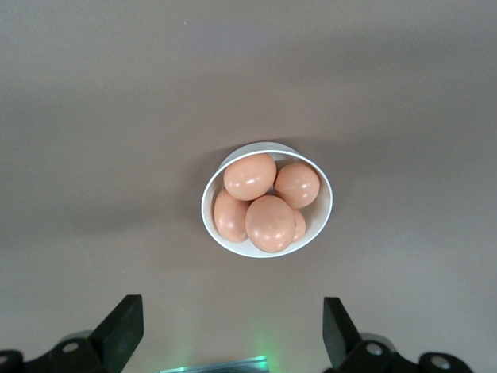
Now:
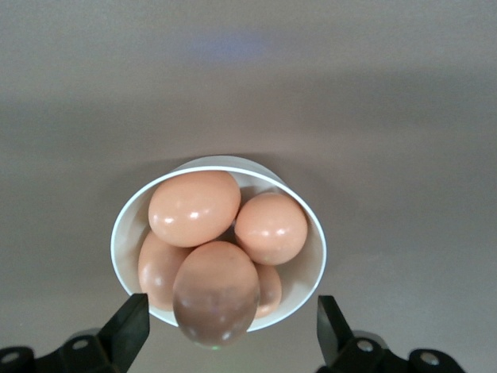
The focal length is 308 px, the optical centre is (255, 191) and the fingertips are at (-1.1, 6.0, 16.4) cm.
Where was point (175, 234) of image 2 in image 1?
[241, 194]
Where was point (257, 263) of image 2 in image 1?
[292, 206]
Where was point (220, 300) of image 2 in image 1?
[276, 227]
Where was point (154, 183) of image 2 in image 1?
[226, 165]
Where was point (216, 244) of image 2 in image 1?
[266, 197]
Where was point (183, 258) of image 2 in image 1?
[246, 207]
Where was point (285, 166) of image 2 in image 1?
[301, 144]
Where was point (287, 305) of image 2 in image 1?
[308, 234]
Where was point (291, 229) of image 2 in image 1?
[310, 184]
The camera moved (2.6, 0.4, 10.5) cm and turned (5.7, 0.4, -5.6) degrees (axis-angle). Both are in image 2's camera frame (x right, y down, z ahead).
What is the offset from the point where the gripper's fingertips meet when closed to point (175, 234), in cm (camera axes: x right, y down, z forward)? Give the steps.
Same point in image 1: (241, 194)
Lens distortion: small
With the camera's turn undone = (241, 194) rotated by (-5.7, -0.4, 5.6) degrees = (237, 223)
Parallax in x = 237 - 175 = 62 px
Pixels from centre = 237 - 255 = -18 px
Depth = (focal length * move right - pixels from centre * move ahead) / parallax = (308 * 2.6 - (-18) * 10.5) / 62 = (800.8 - (-189)) / 62 = 989.8 / 62 = 16.0 cm
Right of the camera = (x - centre x) * depth / focal length = (175 - 255) * 16.0 / 308 = -4.2 cm
Down from the camera = (y - centre y) * depth / focal length = (234 - 191) * 16.0 / 308 = 2.2 cm
From the fingertips = (right, down, depth) - fingertips = (-4.2, 2.2, 16.0) - (-1.1, 6.0, 16.4) = (-3.1, -3.8, -0.4) cm
Is that point where the fingertips would close? no
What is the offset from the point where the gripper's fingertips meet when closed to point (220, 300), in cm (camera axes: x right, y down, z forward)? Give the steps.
Same point in image 1: (276, 227)
Lens distortion: small
With the camera's turn undone = (276, 227) rotated by (-5.7, -0.4, 5.6) degrees = (269, 260)
Parallax in x = 269 - 220 = 49 px
Pixels from centre = 269 - 255 = 14 px
Depth = (focal length * move right - pixels from centre * move ahead) / parallax = (308 * 2.6 - 14 * 10.5) / 49 = (800.8 - 147) / 49 = 653.8 / 49 = 13.3 cm
Right of the camera = (x - centre x) * depth / focal length = (220 - 255) * 13.3 / 308 = -1.5 cm
Down from the camera = (y - centre y) * depth / focal length = (300 - 191) * 13.3 / 308 = 4.7 cm
From the fingertips = (right, down, depth) - fingertips = (-1.5, 4.7, 13.3) - (-1.1, 6.0, 16.4) = (-0.4, -1.3, -3.1) cm
Is that point where the fingertips would close? maybe
